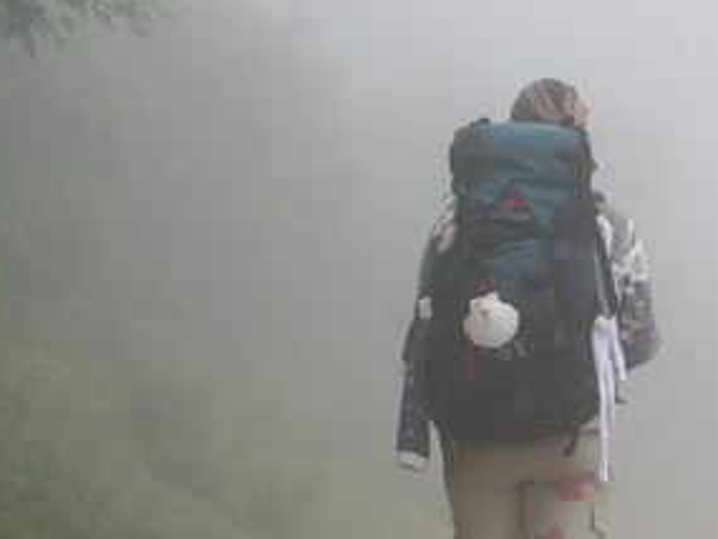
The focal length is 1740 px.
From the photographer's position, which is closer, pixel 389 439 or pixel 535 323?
pixel 535 323

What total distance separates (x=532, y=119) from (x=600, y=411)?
92cm

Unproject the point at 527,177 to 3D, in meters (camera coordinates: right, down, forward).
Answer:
(0.48, -0.26, 4.97)

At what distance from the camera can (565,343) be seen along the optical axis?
4810mm

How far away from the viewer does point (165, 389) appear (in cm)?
1643

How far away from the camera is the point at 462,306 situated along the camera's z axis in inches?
194

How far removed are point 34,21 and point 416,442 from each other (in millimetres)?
7433

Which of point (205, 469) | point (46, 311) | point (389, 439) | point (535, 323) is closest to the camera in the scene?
point (535, 323)

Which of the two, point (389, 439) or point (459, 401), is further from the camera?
point (389, 439)

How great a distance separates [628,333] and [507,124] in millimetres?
708

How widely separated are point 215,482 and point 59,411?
1571mm

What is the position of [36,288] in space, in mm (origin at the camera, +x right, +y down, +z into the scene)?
(-3566, 221, 19627)

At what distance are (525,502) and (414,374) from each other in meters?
0.50

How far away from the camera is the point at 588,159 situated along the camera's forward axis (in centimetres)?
502

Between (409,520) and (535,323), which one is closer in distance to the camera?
(535,323)

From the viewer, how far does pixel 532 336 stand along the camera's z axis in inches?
190

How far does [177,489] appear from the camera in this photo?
14613 millimetres

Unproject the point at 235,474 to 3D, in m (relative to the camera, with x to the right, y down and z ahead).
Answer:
(-1.13, 1.88, 15.93)

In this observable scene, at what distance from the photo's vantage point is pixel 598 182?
4218 cm

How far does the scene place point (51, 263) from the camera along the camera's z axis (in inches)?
824

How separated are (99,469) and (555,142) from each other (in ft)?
28.5

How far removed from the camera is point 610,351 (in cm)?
495

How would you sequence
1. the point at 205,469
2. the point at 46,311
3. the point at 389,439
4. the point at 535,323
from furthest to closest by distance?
1. the point at 389,439
2. the point at 46,311
3. the point at 205,469
4. the point at 535,323
